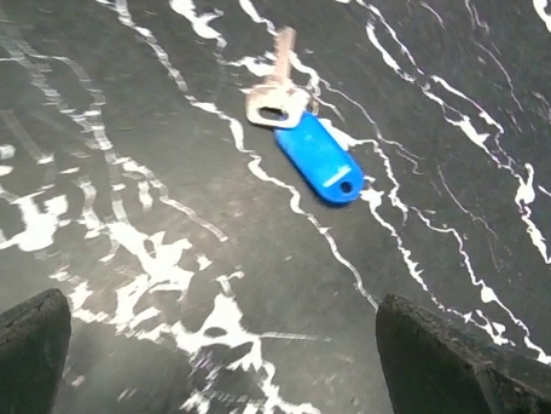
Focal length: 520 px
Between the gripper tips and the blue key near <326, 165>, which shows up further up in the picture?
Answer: the blue key near <326, 165>
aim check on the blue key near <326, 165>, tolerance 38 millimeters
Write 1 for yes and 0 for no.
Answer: 0
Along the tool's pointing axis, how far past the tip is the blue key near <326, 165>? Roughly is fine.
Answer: 0.09 meters
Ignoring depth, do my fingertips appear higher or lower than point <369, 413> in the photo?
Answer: higher
